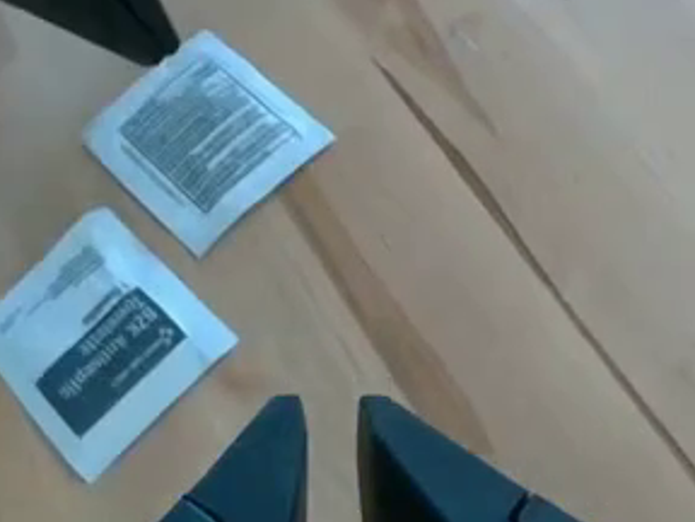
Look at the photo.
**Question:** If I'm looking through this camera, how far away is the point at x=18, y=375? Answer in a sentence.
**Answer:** The camera is 19.6 centimetres from the point at x=18, y=375.

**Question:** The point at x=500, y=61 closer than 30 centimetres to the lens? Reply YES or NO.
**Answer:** YES

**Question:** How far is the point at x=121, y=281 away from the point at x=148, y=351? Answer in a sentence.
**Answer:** They're about 2.1 centimetres apart.

